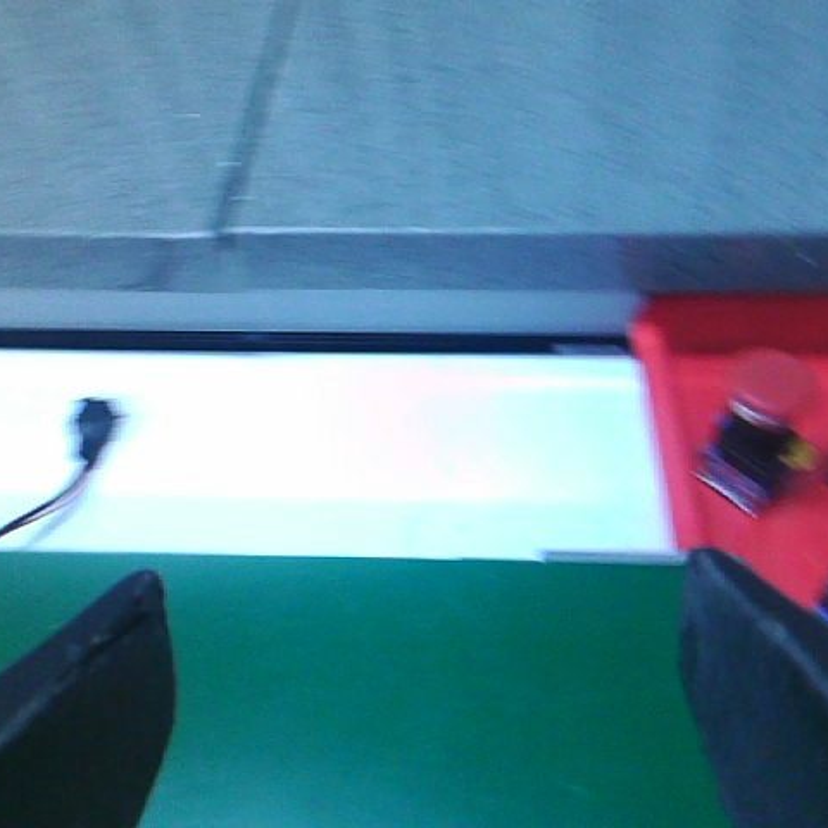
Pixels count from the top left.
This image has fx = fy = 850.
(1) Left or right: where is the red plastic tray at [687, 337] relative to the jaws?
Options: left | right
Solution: right
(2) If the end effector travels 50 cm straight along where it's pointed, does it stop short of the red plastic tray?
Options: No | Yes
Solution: No
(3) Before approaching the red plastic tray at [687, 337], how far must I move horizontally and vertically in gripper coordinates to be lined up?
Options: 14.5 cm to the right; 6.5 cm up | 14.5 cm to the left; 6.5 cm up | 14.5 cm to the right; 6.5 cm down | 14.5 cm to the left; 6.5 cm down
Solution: 14.5 cm to the right; 6.5 cm down
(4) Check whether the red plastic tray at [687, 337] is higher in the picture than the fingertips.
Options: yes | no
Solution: yes
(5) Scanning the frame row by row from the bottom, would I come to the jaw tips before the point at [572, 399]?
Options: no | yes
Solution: yes
